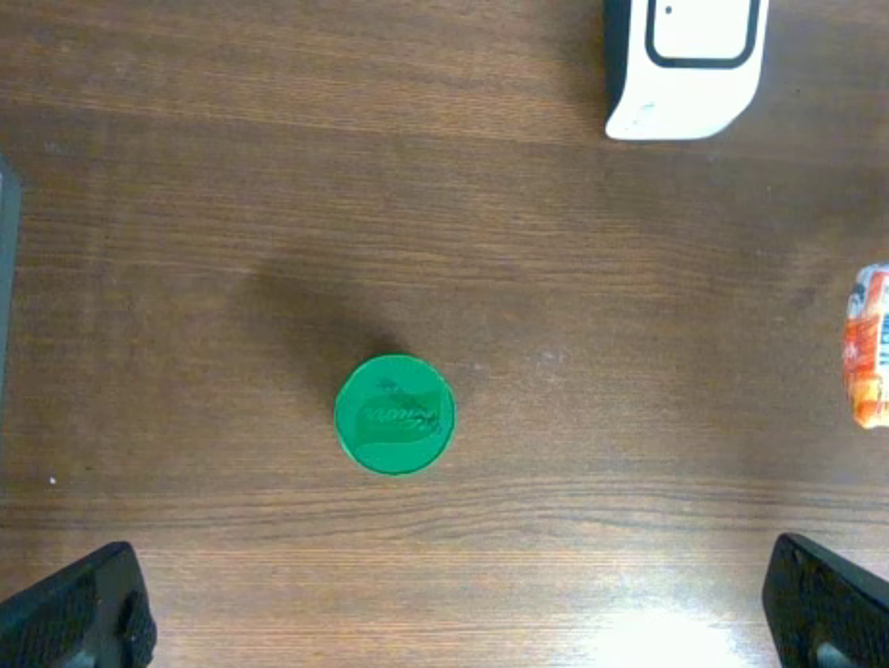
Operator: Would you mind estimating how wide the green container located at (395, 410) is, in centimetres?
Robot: 6.4
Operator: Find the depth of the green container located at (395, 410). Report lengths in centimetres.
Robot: 34.0
